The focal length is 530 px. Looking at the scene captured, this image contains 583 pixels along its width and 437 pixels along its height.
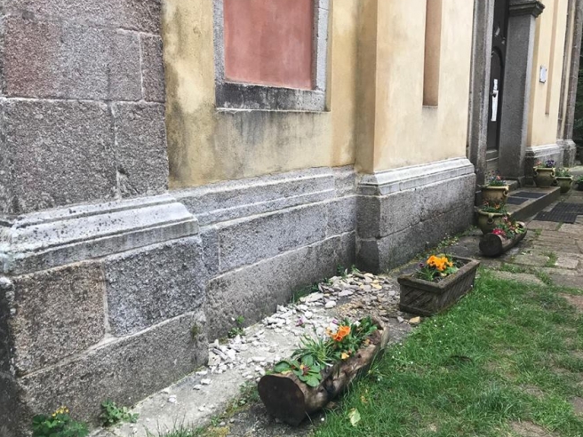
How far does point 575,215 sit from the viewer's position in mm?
7962

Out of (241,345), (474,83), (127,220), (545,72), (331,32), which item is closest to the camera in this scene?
(127,220)

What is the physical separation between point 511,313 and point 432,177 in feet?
6.59

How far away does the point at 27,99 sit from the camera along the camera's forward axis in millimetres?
2111

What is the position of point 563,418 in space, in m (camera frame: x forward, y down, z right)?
(2.54, 0.97, 1.31)

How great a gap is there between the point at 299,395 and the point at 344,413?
300mm

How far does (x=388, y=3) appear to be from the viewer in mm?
4718

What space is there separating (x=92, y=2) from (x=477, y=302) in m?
3.31

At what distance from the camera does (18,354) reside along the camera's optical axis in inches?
80.9

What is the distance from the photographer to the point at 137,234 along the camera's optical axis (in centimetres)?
252

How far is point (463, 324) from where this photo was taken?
3.66 meters

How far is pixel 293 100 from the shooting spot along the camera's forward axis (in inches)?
157

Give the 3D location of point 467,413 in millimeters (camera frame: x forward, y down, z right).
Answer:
(2575, 958, 862)

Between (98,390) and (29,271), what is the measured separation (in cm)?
66

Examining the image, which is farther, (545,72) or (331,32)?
(545,72)

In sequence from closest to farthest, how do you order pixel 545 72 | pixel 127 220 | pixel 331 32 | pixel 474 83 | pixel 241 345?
1. pixel 127 220
2. pixel 241 345
3. pixel 331 32
4. pixel 474 83
5. pixel 545 72

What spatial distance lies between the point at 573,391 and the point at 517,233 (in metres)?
3.35

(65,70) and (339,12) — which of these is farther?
(339,12)

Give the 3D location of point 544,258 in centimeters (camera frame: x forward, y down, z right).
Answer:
(554, 42, 265)

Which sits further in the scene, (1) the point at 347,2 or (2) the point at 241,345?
(1) the point at 347,2

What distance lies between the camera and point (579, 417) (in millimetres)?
2577

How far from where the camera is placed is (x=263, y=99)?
3.71 metres

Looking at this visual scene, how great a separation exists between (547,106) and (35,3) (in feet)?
37.5
